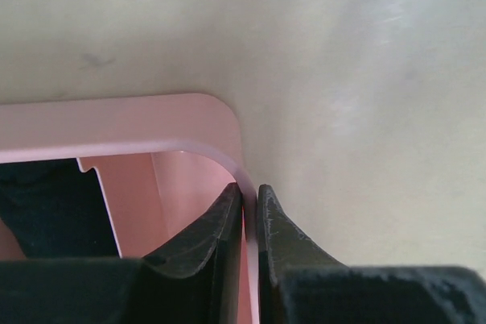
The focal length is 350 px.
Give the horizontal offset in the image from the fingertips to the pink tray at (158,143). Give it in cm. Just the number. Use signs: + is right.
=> -3.4
